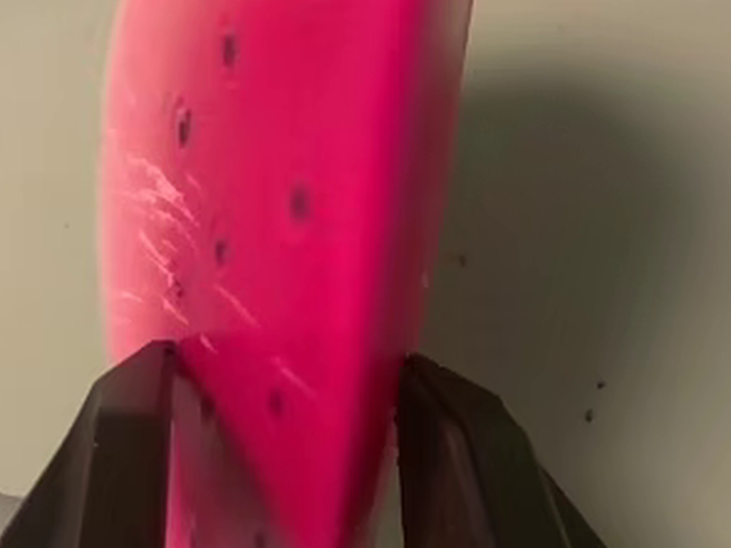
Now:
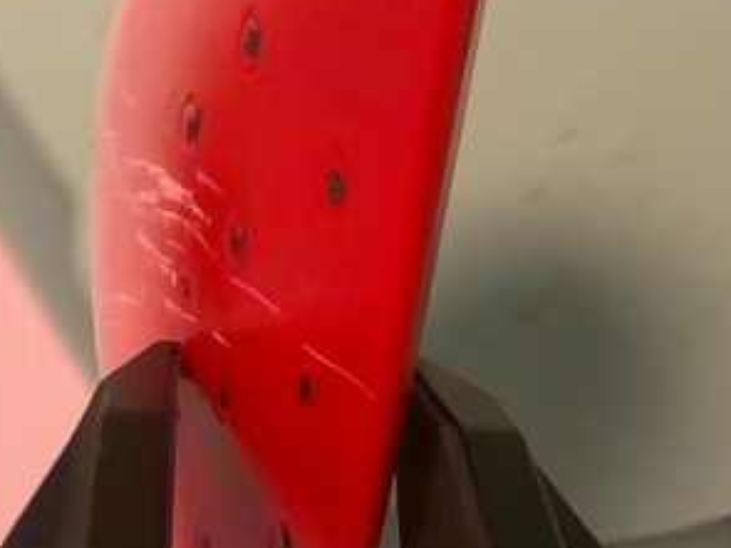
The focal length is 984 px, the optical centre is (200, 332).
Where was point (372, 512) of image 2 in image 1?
on the gripper
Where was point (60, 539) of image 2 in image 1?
on the gripper
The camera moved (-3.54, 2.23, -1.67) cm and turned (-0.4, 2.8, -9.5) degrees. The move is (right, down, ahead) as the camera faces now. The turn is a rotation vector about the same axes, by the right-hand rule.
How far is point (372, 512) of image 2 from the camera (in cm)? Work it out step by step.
Same point in image 1: it moves with the camera, so can't triangulate
Depth by eye ≈ 9.8 cm
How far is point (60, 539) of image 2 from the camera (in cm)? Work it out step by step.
Same point in image 1: it moves with the camera, so can't triangulate
Depth by eye ≈ 8.9 cm
